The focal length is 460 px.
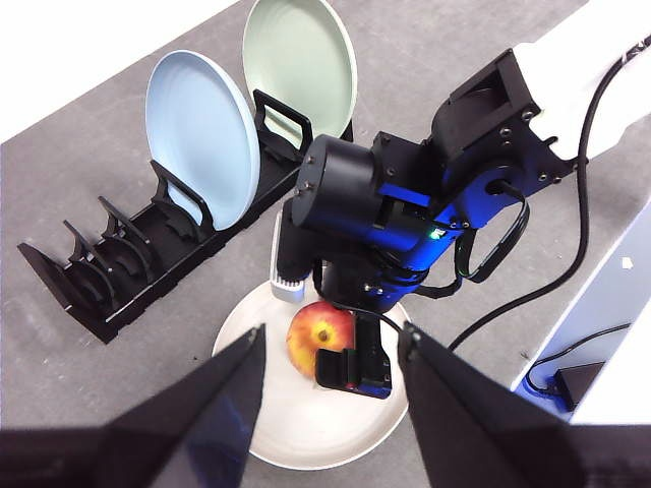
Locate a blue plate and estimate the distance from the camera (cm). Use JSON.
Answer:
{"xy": [193, 137], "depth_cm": 55.8}

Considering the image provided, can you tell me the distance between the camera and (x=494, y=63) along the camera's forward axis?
25.0 centimetres

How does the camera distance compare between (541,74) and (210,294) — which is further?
(210,294)

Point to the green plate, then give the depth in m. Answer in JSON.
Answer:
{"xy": [300, 66], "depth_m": 0.589}

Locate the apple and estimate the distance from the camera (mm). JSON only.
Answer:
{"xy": [317, 338], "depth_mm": 422}

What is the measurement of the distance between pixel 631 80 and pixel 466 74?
51.6 cm

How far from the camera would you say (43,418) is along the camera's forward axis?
0.461 m

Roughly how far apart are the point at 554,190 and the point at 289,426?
40.9cm

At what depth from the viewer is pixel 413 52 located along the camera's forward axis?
75.2 cm

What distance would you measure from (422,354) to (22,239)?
65.1 cm

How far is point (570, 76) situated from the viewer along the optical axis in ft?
0.738

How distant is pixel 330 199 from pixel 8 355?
452mm

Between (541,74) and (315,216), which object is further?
(315,216)

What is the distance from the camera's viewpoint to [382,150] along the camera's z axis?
267 mm

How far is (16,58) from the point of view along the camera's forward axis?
0.679 m

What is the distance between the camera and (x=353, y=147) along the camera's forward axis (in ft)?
0.897

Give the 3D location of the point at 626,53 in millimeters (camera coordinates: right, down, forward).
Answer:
(137, -90, 216)

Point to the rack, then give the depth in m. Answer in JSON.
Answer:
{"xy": [121, 275], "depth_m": 0.533}

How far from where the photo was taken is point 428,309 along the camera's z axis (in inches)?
19.24

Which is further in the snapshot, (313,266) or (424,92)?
(424,92)

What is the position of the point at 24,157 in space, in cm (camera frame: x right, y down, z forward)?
(-46.2, -13.2, 69.6)
